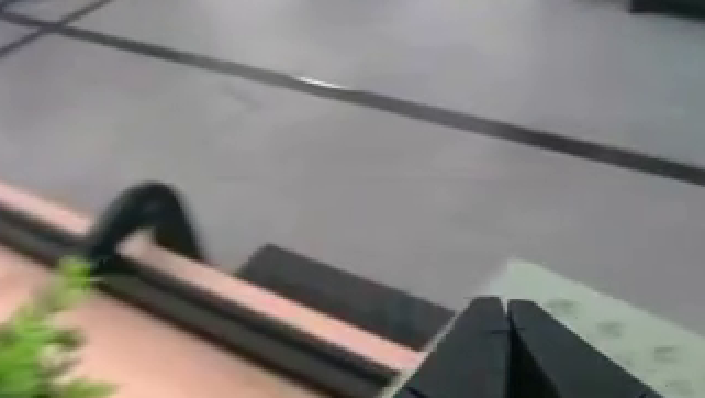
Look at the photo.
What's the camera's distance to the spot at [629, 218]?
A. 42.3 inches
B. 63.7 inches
B
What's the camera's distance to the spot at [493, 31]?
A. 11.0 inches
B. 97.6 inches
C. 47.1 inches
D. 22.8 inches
B
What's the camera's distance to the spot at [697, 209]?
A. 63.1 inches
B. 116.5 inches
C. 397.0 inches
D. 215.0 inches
A
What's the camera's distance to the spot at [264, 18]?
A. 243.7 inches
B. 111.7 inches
B
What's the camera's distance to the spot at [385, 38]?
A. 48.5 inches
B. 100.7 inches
B
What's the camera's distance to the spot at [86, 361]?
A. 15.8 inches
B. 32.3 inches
A
